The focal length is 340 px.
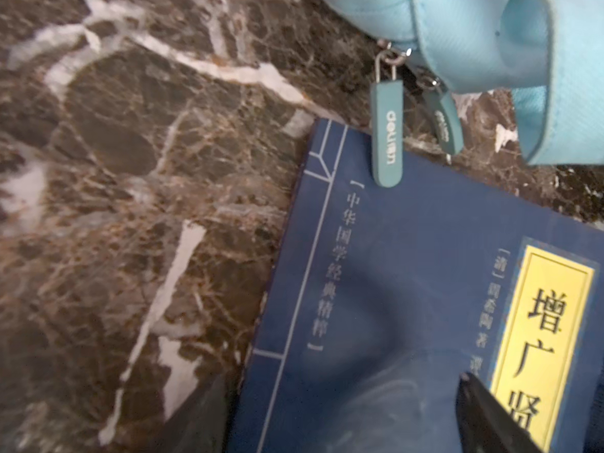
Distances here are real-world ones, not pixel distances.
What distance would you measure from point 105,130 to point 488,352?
13.5 cm

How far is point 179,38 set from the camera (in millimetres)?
101

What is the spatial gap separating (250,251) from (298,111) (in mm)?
45

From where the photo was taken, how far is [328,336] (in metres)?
0.108

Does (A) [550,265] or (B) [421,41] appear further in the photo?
(A) [550,265]

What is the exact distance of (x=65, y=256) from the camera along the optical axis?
0.096m

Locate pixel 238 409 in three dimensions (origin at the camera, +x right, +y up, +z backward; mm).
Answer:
(-17, -48, -106)

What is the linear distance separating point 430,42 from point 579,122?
39mm

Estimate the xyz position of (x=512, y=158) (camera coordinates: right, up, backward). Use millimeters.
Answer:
(93, 28, -140)

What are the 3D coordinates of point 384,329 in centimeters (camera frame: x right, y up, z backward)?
(2.7, -3.0, -11.0)

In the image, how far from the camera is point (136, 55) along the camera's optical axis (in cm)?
9.9

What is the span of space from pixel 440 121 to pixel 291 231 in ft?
0.209

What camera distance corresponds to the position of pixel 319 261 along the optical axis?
0.354 ft

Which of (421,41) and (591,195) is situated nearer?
(421,41)

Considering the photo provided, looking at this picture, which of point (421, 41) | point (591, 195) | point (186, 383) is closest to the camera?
point (421, 41)

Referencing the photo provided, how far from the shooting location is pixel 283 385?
107 mm

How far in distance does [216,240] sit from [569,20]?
0.099 meters

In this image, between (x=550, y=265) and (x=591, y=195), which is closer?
(x=550, y=265)

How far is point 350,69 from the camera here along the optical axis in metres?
0.117

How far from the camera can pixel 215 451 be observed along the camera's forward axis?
0.306 feet

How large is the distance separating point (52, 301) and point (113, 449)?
0.039 metres

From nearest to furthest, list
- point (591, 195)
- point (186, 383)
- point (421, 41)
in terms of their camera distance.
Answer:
point (421, 41), point (186, 383), point (591, 195)

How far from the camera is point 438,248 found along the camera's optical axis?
113mm
